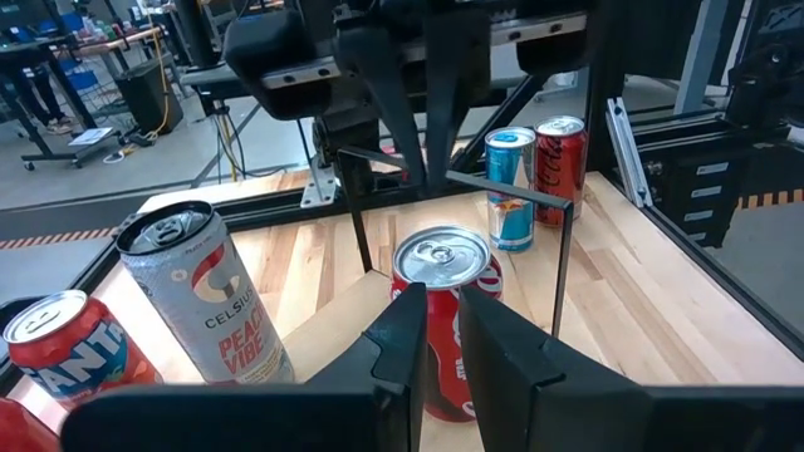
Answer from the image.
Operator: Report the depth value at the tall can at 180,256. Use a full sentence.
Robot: From where the picture was taken, the tall can at 180,256 is about 0.220 meters away.
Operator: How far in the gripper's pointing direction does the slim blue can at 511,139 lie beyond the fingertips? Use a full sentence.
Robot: Along the tool axis, the slim blue can at 511,139 sits beyond the tool tip by 0.332 meters.
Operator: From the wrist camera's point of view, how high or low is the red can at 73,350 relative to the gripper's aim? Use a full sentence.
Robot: According to the wrist camera, the red can at 73,350 sits relative to the claw's center line at 0.134 meters down.
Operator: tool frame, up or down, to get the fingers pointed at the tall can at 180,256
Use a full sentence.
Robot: In the gripper frame, pointing straight at the tall can at 180,256 requires the gripper to move down.
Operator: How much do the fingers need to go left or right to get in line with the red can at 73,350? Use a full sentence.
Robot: Laterally, the red can at 73,350 lies away from the gripper tips by 0.261 meters left.
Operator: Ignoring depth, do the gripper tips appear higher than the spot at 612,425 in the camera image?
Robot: Yes.
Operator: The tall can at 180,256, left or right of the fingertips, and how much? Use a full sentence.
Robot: The side-to-side move that centers the gripper on the tall can at 180,256 is 0.133 meters left.
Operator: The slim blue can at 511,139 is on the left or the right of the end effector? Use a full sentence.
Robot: With the gripper as reference, the slim blue can at 511,139 sits to the right.
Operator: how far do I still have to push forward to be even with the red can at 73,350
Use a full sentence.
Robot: Depth-wise, along the approach, the red can at 73,350 lies in front of the fingers by 0.157 meters.
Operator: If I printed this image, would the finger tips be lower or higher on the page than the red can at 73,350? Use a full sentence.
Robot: The finger tips are higher in the image.
